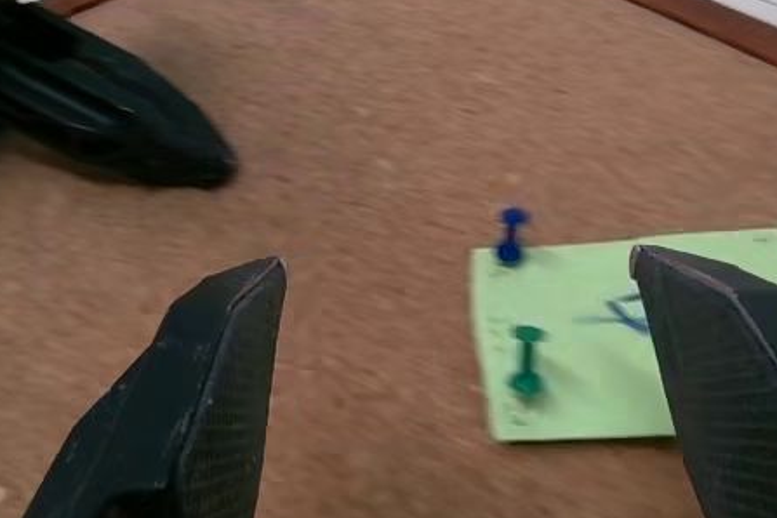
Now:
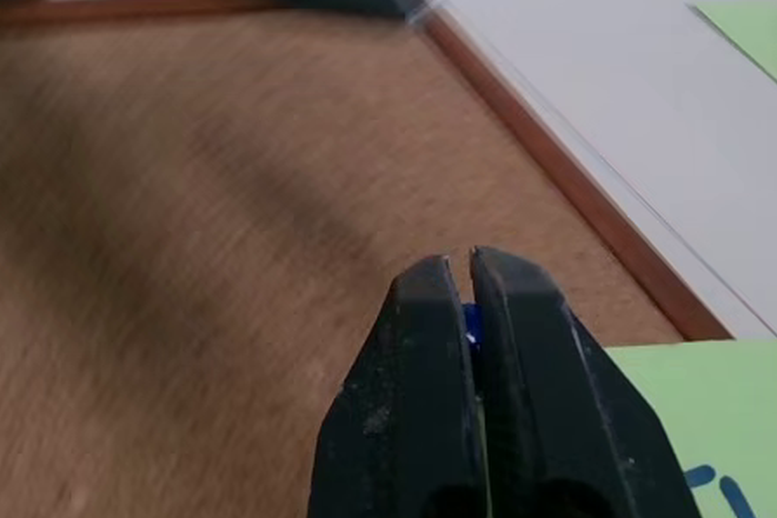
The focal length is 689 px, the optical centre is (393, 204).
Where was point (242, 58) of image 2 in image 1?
out of view
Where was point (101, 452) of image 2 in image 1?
[229, 263]
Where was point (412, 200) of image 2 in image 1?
[446, 21]
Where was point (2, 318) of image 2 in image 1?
[122, 197]
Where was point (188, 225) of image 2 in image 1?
[252, 94]
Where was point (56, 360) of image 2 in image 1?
[173, 213]
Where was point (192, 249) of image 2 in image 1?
[260, 110]
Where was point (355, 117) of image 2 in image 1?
out of view
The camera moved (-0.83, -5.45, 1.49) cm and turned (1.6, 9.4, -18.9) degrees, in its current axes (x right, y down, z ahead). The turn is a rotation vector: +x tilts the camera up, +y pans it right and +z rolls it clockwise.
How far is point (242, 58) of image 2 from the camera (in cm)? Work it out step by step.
Same point in image 1: out of view, so can't triangulate
Depth ≈ 25.9 cm
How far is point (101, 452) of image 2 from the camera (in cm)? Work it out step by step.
Same point in image 1: (229, 263)
Lens distortion: small
Without the rotation = (229, 263) rotated by (-1.6, -9.4, 18.9) degrees = (91, 207)
Shift in y = 207 - 452 = -245 px
Pixels from centre = 207 - 204 = 3 px
Depth = (focal length · move down - pixels from centre · move ahead) / shift = (689 · (-5.45) - 3 · 1.49) / (-245) = (-3755.05 - 4.47) / (-245) = -3759.52 / (-245) = 15.3 cm
